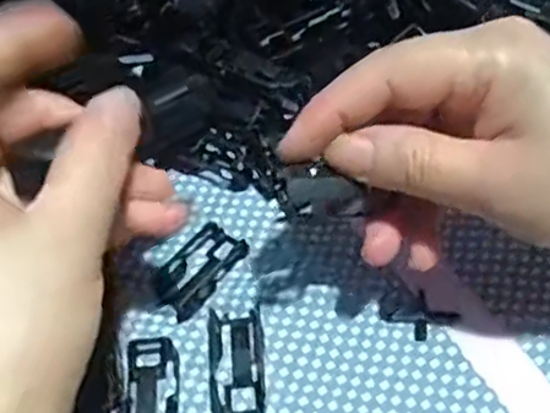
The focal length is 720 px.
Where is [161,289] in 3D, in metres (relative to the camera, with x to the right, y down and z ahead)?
(-0.045, 0.033, 0.287)

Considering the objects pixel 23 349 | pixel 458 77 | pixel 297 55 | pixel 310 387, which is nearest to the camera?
pixel 23 349

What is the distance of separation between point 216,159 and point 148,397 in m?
0.106

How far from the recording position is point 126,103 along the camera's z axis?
0.214 meters

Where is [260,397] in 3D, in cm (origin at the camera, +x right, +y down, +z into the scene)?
(-0.5, 6.9, 26.1)

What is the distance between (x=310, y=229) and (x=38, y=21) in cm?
13.2

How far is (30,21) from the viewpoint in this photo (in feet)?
0.698

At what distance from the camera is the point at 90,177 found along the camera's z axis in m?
0.198

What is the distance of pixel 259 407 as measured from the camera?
25.9 centimetres

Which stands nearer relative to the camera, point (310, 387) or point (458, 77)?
point (458, 77)

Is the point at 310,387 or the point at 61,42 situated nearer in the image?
the point at 61,42

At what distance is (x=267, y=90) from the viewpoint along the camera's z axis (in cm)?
29.9

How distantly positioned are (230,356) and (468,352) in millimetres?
88

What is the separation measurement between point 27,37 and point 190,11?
0.366 feet

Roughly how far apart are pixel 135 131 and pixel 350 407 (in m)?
0.123

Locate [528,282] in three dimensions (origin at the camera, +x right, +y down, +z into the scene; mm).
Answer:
(97, 29, 272)

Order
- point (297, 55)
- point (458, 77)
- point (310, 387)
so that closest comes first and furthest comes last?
point (458, 77), point (310, 387), point (297, 55)

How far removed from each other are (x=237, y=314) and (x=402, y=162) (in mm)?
101

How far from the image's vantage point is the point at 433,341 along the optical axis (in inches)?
10.41

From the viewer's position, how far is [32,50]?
213mm

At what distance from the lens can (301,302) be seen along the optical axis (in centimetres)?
27.8

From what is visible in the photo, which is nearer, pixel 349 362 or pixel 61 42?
pixel 61 42

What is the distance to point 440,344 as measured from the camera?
10.35 inches
